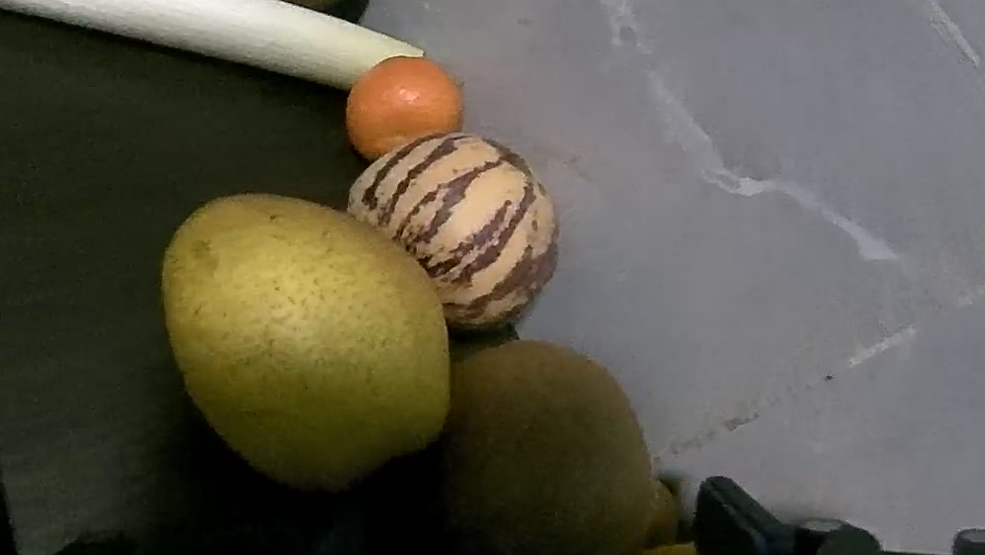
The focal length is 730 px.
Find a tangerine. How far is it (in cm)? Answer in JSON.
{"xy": [403, 107], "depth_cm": 18.2}
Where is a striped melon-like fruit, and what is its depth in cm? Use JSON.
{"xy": [460, 227], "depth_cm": 15.6}
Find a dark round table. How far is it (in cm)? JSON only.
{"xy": [73, 184], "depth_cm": 15.3}
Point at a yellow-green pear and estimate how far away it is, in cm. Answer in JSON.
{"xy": [306, 338], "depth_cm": 12.1}
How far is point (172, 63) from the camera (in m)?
0.183
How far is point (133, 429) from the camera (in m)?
0.140
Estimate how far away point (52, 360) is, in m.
0.135
